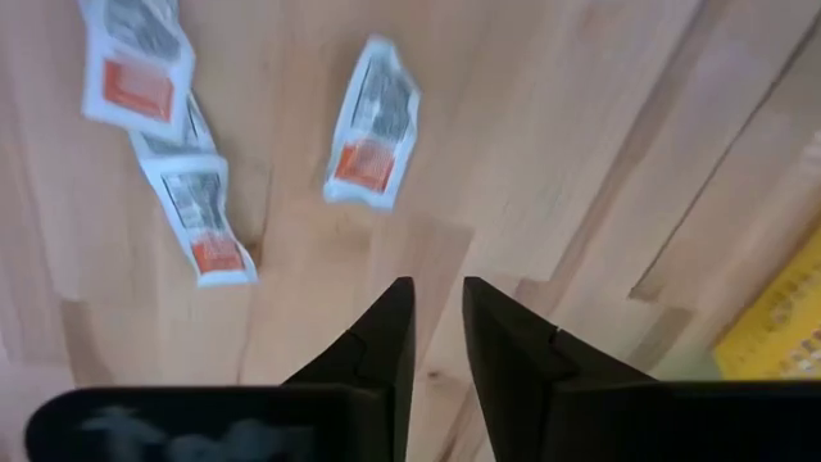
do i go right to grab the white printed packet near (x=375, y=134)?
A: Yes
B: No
B: No

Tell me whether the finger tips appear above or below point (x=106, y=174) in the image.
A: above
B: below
B: below

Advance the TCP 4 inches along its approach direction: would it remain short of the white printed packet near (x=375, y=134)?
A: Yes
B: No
B: No

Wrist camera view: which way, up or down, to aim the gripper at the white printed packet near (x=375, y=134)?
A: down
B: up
B: up

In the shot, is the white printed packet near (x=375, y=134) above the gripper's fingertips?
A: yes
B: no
A: yes

